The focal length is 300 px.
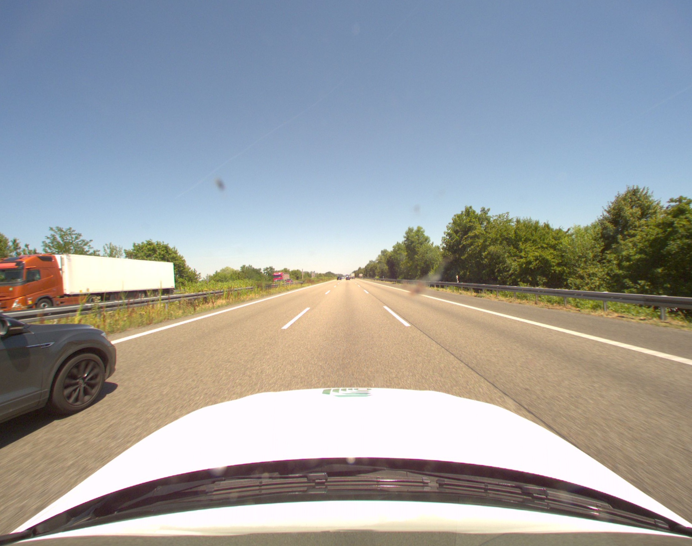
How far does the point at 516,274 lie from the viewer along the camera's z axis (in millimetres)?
23668

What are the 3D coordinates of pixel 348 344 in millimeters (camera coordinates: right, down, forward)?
(26, 1557, 6732)

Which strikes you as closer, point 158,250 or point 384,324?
point 384,324

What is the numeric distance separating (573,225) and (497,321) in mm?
18667

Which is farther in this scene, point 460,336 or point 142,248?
point 142,248

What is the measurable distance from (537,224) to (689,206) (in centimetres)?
968

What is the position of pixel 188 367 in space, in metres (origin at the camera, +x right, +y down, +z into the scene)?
(-2.69, 1.60, 5.13)

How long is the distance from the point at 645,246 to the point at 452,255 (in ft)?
67.7

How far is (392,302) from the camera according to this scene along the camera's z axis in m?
16.8

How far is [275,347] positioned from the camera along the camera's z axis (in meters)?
6.43

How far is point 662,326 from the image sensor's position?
326 inches

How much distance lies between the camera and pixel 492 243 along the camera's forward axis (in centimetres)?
2498

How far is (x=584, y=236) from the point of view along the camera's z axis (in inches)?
849

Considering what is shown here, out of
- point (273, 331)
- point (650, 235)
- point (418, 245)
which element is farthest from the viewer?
point (418, 245)

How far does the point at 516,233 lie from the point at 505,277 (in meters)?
3.90

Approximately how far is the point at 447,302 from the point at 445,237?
21363 millimetres

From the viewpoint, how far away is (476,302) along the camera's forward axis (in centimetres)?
1589

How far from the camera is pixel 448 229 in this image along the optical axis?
35.1 meters

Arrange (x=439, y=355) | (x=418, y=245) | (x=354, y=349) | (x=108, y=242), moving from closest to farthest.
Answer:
1. (x=439, y=355)
2. (x=354, y=349)
3. (x=418, y=245)
4. (x=108, y=242)

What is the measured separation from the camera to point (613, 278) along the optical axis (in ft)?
54.2

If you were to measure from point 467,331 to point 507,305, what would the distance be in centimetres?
757

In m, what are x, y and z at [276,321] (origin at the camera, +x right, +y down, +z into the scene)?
(-2.43, 1.64, 10.42)

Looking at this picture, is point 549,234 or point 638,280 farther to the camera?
point 549,234
